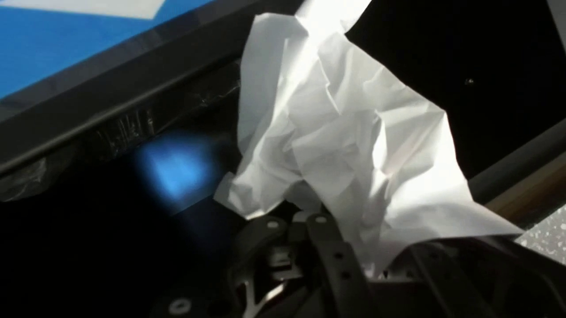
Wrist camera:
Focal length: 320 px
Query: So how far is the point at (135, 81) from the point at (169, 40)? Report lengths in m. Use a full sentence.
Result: A straight line from the point at (135, 81) to the point at (169, 40) would be 0.023 metres long.
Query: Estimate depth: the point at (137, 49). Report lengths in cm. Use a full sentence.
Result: The distance between the lens and the point at (137, 49) is 13.7 centimetres.
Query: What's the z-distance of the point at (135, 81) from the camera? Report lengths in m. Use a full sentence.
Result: The camera sees the point at (135, 81) at a depth of 0.138 metres.
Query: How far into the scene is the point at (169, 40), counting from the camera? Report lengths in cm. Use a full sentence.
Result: Along the camera's viewing axis, the point at (169, 40) is 14.0 centimetres out.
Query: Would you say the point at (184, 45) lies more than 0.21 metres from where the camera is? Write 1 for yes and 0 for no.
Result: 0
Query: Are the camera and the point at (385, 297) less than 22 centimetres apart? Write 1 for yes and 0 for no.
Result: 1
